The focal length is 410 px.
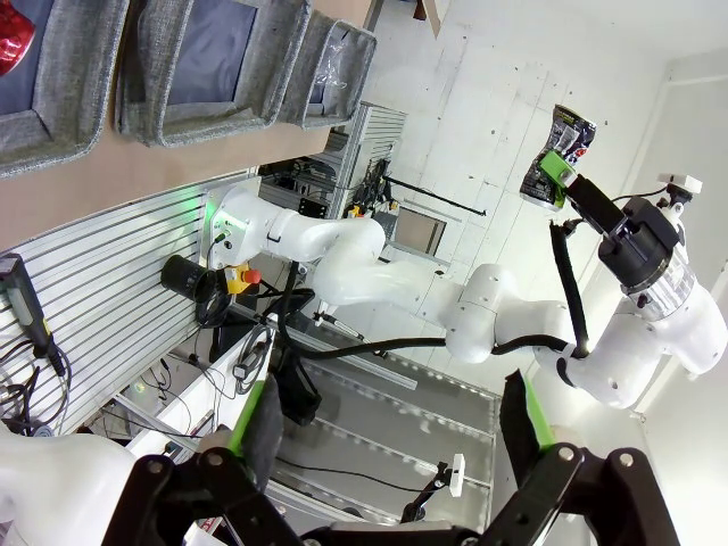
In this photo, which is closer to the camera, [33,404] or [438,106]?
[33,404]

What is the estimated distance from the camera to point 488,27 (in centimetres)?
306.4

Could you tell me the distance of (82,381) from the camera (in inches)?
26.07

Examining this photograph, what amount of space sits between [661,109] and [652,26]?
82.1cm

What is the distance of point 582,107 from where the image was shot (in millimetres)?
3015

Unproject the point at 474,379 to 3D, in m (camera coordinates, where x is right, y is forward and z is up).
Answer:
(1.102, 4.081, -1.027)

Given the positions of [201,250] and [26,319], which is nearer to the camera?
[26,319]

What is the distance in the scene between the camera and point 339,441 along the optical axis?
10.302 feet

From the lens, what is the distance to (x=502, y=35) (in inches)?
120.09

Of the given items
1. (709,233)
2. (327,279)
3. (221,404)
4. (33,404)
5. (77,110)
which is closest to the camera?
(77,110)

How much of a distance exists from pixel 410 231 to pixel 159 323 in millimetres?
2270

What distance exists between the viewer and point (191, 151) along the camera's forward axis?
1.834 ft

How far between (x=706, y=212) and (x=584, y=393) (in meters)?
1.50

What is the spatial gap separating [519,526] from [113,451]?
36.4 cm

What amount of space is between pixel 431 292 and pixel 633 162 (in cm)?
319.5

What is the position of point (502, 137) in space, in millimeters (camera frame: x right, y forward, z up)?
(1168, 3320, 1244)

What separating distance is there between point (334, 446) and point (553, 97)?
3449 mm

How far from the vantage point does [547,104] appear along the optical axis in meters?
3.11

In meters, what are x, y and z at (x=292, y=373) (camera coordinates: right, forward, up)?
(-0.555, 2.956, -0.692)

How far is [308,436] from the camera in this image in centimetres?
310.8

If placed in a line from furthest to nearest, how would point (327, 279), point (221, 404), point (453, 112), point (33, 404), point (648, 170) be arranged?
point (453, 112), point (648, 170), point (221, 404), point (327, 279), point (33, 404)

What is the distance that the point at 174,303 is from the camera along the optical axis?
36.44 inches
